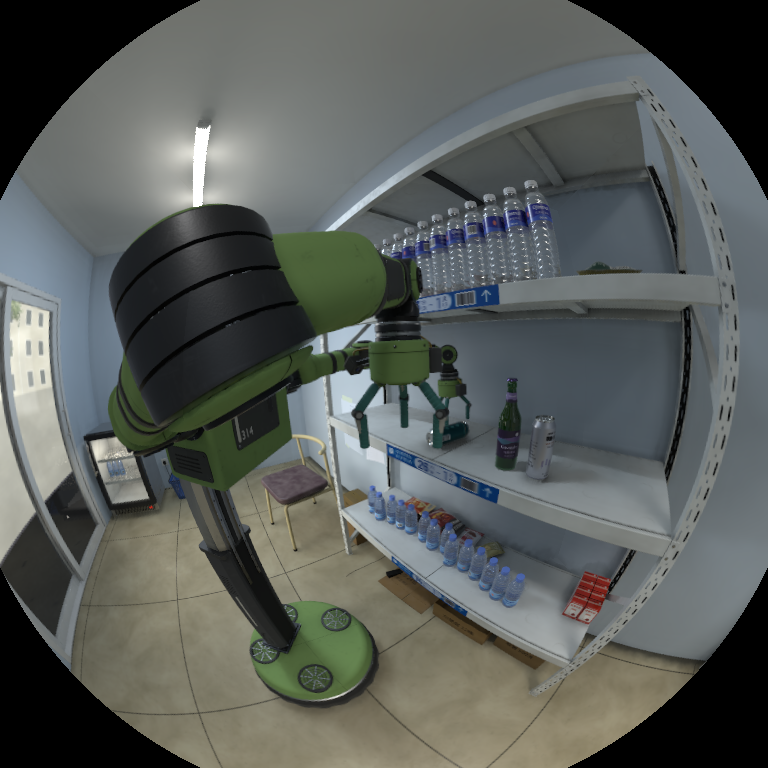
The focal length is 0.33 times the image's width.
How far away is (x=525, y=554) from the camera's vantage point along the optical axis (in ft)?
2.99

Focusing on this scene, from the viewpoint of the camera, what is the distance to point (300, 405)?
3035 millimetres

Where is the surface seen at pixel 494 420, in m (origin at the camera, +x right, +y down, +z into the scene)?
(0.480, 0.158, 1.036)

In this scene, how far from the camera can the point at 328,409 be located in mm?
1311

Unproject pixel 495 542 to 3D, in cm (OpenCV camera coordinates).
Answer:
(53.6, 76.1, 98.9)

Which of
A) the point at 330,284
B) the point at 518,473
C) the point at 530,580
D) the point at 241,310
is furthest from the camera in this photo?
the point at 530,580

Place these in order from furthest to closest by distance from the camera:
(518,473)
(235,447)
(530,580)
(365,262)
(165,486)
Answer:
(165,486) → (530,580) → (518,473) → (235,447) → (365,262)

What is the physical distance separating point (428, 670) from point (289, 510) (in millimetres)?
1725

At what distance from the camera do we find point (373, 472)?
191.4 centimetres

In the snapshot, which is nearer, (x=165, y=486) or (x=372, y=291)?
(x=372, y=291)

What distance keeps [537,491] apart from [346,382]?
170.6 cm

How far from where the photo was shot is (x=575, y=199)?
0.57 meters

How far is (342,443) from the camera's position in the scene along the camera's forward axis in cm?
228.4

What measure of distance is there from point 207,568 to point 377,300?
2.05m

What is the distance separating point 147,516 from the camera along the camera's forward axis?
1473 millimetres

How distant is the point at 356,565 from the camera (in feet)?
4.53

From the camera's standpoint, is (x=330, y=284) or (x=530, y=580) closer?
(x=330, y=284)

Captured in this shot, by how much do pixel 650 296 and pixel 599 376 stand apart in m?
0.51

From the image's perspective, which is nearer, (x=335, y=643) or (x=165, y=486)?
(x=335, y=643)

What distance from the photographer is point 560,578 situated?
68.0 cm

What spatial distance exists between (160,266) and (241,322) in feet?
0.12

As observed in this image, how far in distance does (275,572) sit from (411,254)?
189.4cm

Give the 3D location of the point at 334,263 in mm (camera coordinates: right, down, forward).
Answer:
(-25, -61, 119)
